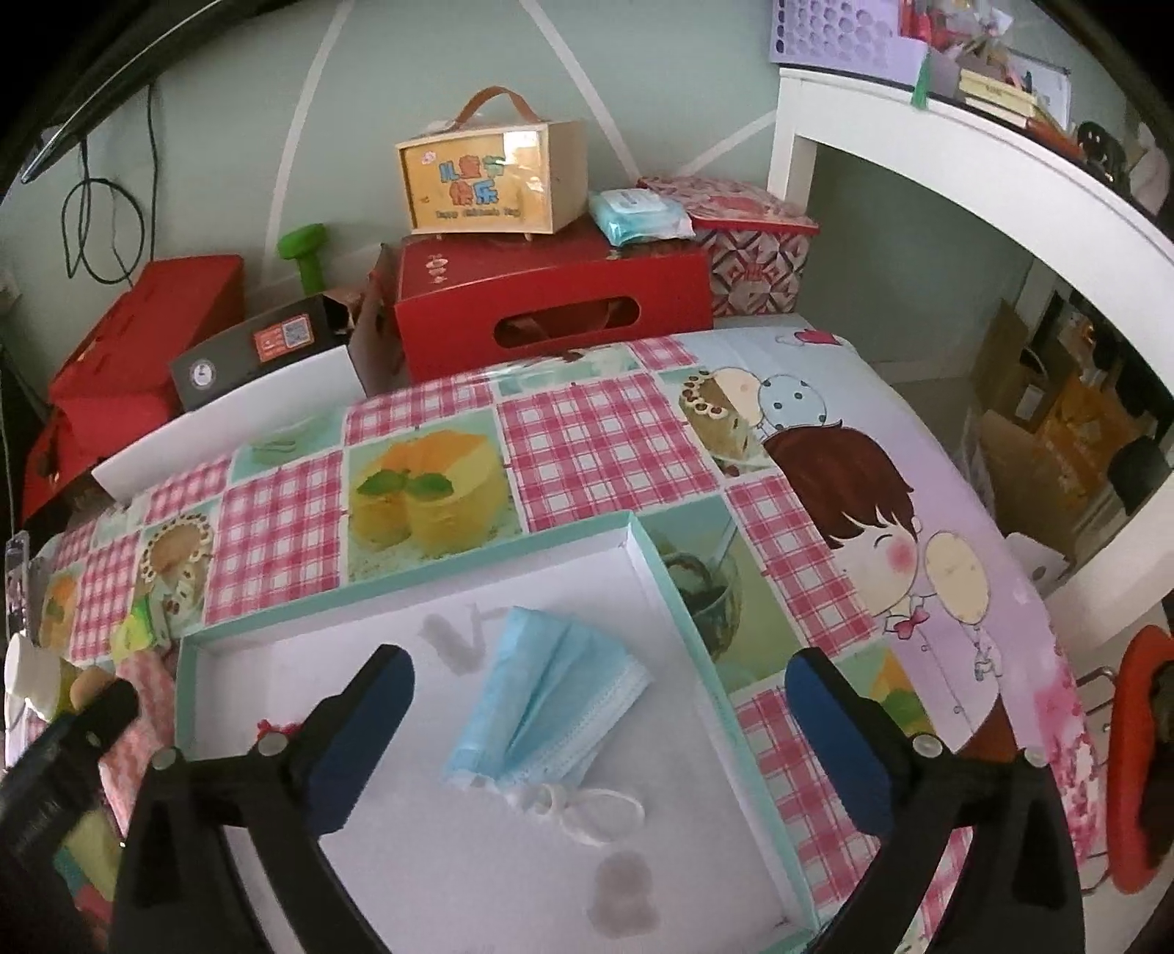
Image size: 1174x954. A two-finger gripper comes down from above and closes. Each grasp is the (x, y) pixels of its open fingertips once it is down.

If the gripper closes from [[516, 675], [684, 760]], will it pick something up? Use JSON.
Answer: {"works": false, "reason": "finger_hits_object"}

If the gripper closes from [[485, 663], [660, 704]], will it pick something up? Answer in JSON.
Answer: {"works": true}

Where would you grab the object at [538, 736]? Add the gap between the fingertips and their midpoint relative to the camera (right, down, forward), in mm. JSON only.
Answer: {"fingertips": [[473, 669], [630, 750]], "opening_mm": 84, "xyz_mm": [-22, 89, 194]}

